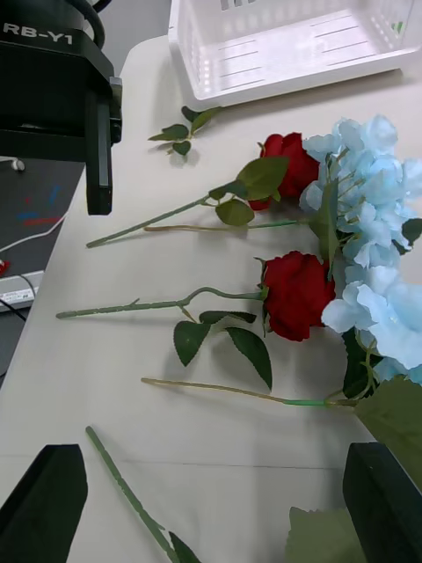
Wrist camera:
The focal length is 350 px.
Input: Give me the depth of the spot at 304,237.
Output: Looks like 39.1 cm.
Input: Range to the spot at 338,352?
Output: 31.3 cm from the camera.
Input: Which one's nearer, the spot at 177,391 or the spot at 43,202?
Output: Looks like the spot at 177,391.
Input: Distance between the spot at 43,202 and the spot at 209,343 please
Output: Straight line: 179.0 cm.
